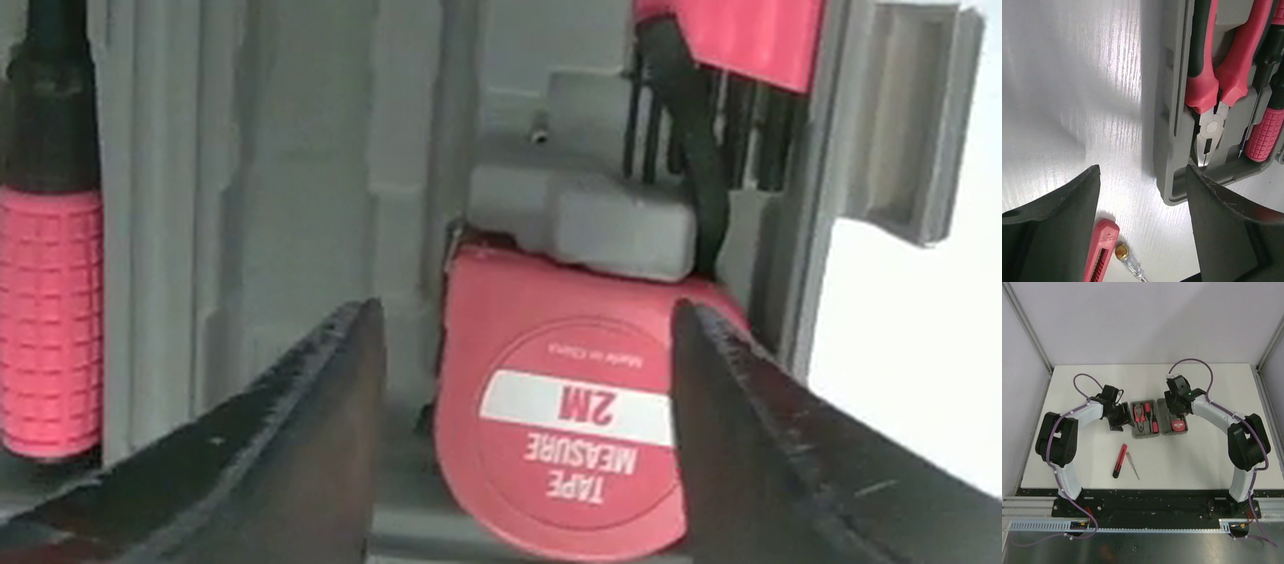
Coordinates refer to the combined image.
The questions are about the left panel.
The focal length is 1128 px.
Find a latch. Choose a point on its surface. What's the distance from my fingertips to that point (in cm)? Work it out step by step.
Where the fingertips would meet: at (511, 333), depth ≈ 14.9 cm
Latch: at (911, 122), depth ≈ 19.7 cm
Forward = object depth - fingertip depth = 19.7 - 14.9 = 4.8 cm
Right of the fingertips ≈ 7.0 cm
Down from the fingertips ≈ -3.2 cm
Distance = sqrt(forward^2 + right^2 + down^2) = sqrt(4.8^2 + 7.0^2 + (-3.2)^2) = 9.1 cm
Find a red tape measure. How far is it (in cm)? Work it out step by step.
Location: (573, 437)
Edge pixels: (553, 559), (598, 274)
Size in pixels = sqrt((598 - 553)^2 + (559 - 274)^2) = 289 px
Actual size ≈ 5.8 cm
Distance from the camera = focal length * actual size / size in pixels = 1128 * 5.8 / 289 = 22.6 cm
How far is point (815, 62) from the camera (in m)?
0.21
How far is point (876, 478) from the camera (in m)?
0.09
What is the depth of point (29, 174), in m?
0.21
